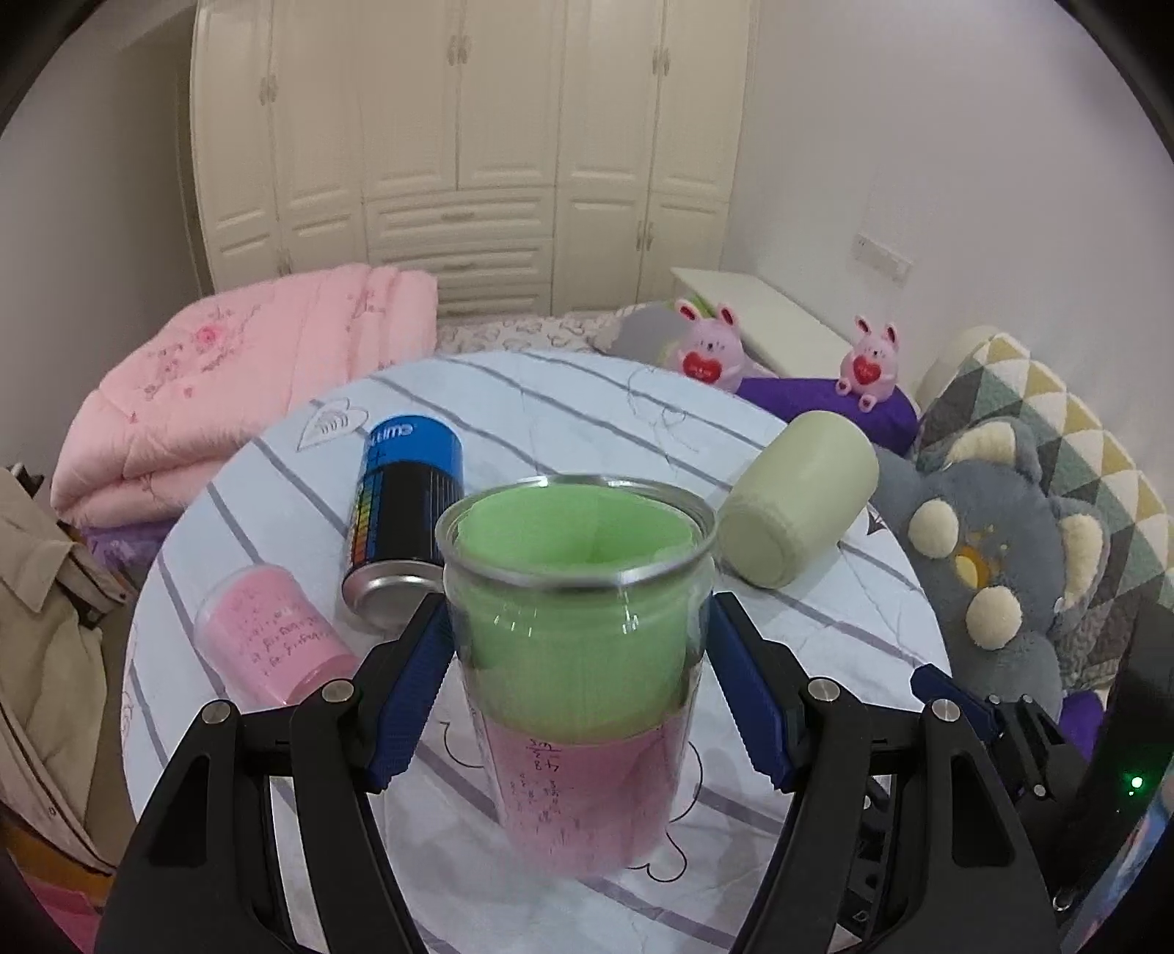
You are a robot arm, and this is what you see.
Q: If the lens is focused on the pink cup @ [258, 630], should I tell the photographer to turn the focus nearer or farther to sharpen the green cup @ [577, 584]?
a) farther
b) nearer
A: b
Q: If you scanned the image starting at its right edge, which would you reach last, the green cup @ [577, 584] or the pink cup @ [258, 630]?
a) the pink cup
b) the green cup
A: a
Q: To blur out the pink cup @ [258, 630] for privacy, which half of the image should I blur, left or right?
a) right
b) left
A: b
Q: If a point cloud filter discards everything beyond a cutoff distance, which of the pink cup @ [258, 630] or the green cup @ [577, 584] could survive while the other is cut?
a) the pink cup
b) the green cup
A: b
